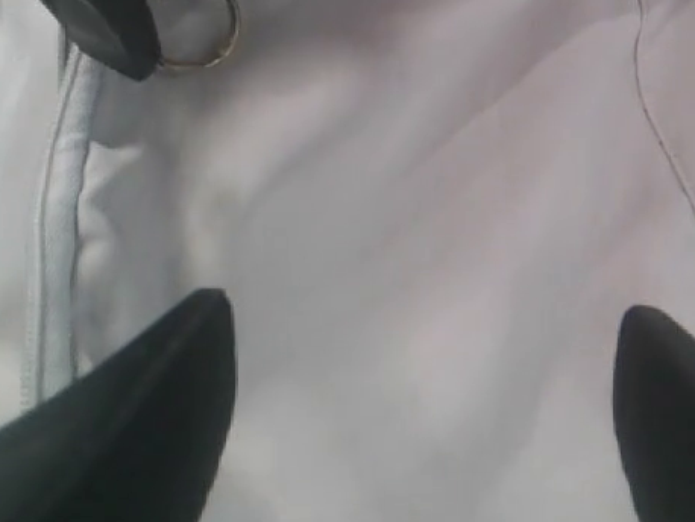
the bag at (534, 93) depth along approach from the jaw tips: 7 in
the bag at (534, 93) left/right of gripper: right
